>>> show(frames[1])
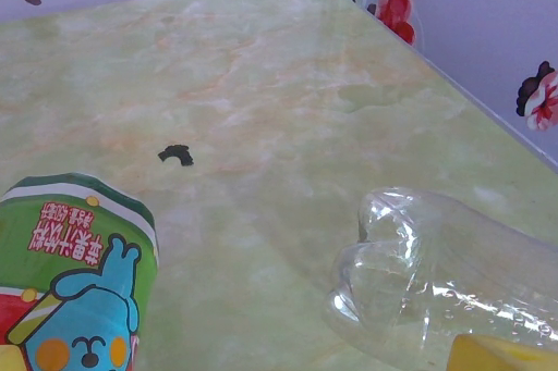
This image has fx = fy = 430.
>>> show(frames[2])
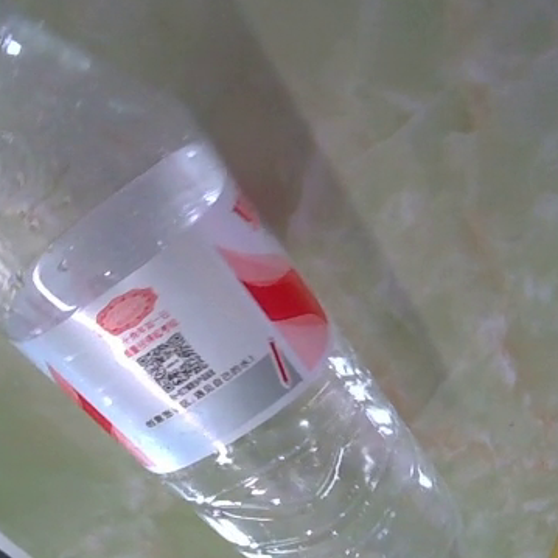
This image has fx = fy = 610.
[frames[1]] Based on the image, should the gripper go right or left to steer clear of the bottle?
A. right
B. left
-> A
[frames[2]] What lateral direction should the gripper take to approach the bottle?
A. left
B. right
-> A
